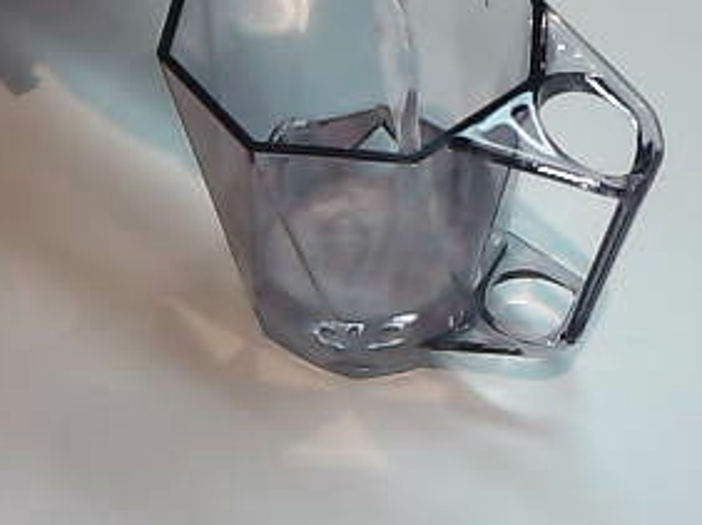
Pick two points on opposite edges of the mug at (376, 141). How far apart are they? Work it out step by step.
True size ≈ 8.9 cm
Edges: (215, 202), (602, 57)
Apparent size = sqrt((602 - 215)^2 + (202 - 57)^2) = 413 px
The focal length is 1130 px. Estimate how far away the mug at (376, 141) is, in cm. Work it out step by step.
Depth = focal length * true size / apparent size = 1130 * 8.9 / 413 = 24.4 cm
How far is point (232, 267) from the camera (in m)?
0.314
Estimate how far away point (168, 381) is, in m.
0.294
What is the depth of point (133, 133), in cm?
34.1
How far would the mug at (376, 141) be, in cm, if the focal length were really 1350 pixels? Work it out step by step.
Depth = focal length * true size / apparent size = 1350 * 8.9 / 413 = 29.1 cm
